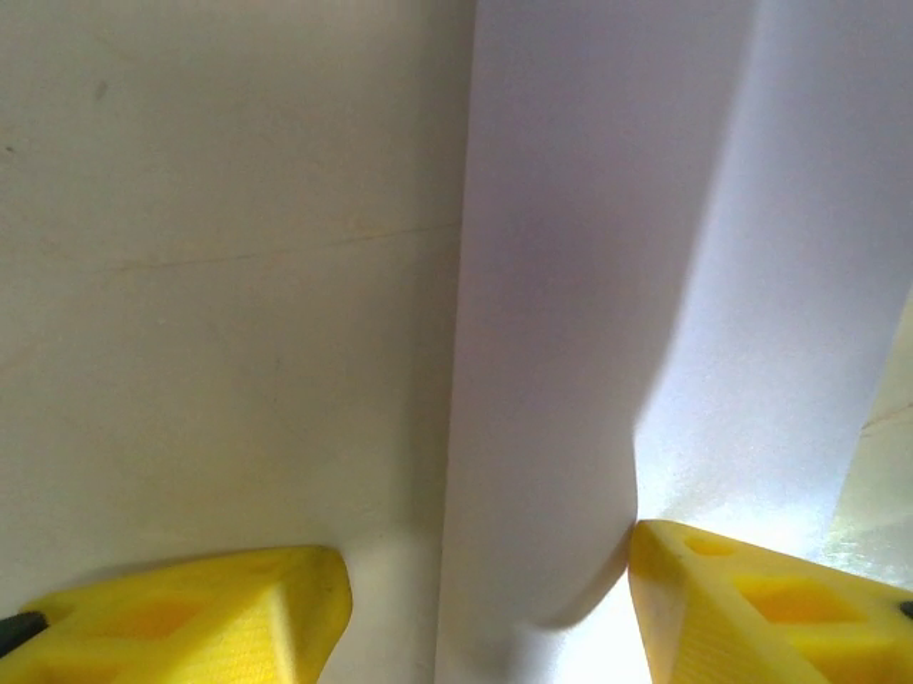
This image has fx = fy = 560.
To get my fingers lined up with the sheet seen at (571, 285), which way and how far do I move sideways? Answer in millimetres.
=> My estimate is 14 millimetres right.
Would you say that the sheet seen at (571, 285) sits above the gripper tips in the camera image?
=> Yes.
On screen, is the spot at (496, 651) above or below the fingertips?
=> In the frame, the spot at (496, 651) is below the fingertips.
